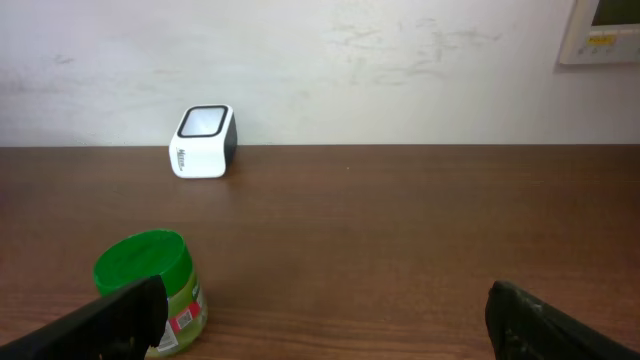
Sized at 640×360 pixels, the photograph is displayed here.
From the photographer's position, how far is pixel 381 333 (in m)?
0.273

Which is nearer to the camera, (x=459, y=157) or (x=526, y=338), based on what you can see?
(x=526, y=338)

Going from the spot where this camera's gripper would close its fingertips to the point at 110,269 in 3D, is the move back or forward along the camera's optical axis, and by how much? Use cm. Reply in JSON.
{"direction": "forward", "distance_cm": 14.0}

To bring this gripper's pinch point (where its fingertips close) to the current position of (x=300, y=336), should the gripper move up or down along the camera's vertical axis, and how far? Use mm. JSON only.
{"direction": "down", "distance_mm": 99}

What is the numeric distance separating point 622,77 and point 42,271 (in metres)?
0.872

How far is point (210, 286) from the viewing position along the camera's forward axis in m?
0.327

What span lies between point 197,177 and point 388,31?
0.392m

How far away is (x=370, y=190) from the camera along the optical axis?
1.560 feet

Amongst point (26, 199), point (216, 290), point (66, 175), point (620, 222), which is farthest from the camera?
point (66, 175)

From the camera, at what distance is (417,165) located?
0.539m

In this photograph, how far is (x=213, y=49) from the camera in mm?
567

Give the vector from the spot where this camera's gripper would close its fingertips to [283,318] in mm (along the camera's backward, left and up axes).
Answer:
(-195, 30, -90)

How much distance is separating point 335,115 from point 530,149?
13.95 inches

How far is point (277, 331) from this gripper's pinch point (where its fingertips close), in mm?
210

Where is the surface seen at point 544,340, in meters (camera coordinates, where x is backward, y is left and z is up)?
(-0.070, -0.050, -0.035)

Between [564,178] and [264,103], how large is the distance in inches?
19.92

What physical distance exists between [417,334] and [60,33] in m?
0.740

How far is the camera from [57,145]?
27.32 inches

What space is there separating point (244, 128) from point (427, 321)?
0.480m

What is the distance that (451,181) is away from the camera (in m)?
0.489

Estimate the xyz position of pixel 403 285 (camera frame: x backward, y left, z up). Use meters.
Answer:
(-0.316, -0.084, -0.104)

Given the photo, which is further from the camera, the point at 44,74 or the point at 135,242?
the point at 44,74

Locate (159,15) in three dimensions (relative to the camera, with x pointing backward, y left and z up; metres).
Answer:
(-0.548, 0.269, 0.279)

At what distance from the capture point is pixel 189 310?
254 millimetres

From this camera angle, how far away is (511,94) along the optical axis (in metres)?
0.557

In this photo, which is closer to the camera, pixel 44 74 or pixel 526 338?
pixel 526 338

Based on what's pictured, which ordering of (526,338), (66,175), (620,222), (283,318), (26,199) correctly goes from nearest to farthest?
(526,338) → (283,318) → (620,222) → (26,199) → (66,175)
